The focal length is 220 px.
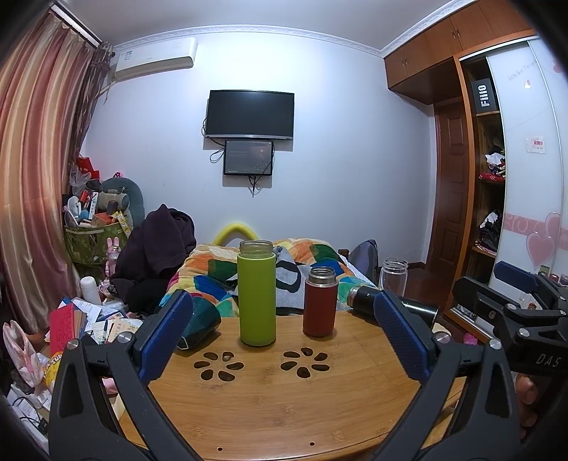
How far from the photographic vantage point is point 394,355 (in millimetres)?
295

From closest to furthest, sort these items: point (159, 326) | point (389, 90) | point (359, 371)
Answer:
point (159, 326) < point (359, 371) < point (389, 90)

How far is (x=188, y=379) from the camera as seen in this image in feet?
0.77

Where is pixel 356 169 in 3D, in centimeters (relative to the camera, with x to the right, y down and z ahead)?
(70.0, -57.7, 196.1)

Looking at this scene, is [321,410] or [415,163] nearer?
[321,410]

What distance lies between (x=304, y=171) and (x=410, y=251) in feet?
5.24

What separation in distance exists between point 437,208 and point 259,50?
256.6 centimetres

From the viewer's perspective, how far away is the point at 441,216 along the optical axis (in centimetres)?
203.4

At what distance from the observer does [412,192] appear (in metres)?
2.14

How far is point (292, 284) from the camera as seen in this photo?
2.176ft

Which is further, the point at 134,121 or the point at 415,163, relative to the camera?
the point at 415,163

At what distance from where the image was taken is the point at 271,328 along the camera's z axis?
0.35 m

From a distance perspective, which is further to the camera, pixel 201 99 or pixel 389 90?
pixel 389 90

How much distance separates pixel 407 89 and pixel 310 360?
8.561 feet

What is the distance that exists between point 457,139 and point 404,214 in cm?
110.2

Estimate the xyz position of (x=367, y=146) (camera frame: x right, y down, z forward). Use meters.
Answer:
(0.825, -0.817, 1.935)

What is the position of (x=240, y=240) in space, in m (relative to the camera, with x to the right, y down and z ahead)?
(-0.381, 0.098, 1.889)

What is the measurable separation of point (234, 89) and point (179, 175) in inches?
34.62

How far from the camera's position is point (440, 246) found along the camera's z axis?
205.0cm

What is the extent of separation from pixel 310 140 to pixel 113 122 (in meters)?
1.94

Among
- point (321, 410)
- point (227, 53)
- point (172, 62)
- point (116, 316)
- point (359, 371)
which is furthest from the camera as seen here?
point (227, 53)

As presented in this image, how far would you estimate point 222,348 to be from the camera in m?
0.32

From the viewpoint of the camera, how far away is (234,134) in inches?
64.92
